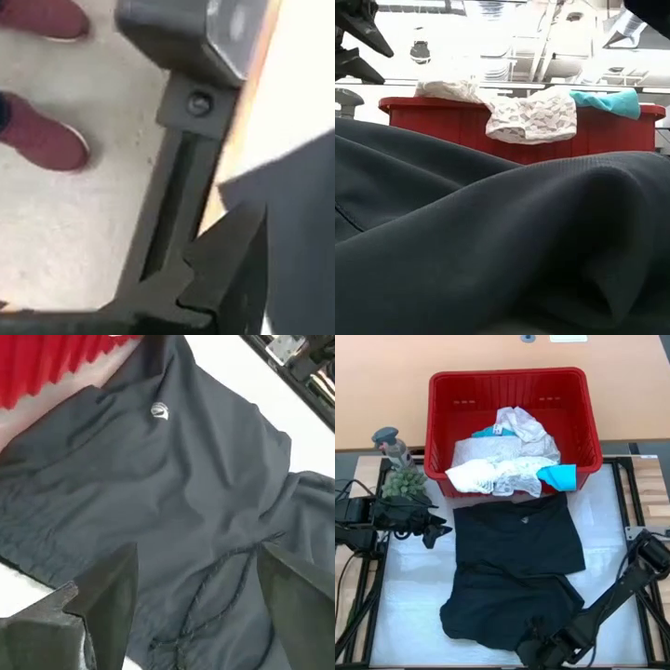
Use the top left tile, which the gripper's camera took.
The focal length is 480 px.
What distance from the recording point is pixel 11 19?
112.1cm

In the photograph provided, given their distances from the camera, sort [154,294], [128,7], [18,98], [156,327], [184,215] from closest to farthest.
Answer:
[156,327] < [154,294] < [128,7] < [184,215] < [18,98]

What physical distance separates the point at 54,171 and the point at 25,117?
0.179 m

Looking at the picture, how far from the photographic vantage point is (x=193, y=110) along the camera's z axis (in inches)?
6.30

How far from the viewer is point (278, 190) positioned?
16.0cm

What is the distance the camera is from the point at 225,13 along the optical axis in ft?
0.405

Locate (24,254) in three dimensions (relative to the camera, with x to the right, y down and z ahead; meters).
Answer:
(-0.296, 0.185, 1.145)

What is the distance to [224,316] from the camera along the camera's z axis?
0.063 metres

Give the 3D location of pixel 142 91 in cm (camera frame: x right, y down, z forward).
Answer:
(-4.9, -16.9, 108.9)

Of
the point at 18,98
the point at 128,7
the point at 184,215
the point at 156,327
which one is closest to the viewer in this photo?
the point at 156,327

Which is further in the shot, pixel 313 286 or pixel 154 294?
pixel 313 286

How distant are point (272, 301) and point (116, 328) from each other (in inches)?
5.13

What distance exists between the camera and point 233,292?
0.220ft

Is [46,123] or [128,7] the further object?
[46,123]

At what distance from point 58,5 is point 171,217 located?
103.9 cm

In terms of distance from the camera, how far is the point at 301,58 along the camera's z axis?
16.1cm

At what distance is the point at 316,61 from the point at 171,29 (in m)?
0.064

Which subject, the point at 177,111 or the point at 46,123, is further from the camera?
the point at 46,123

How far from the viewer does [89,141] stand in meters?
1.118

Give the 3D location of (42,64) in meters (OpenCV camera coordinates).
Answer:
(-0.275, -0.236, 1.166)

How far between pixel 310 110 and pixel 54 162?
3.077 feet

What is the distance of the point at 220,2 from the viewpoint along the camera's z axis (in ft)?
0.387

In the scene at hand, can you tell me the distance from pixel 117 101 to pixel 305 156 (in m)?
0.970
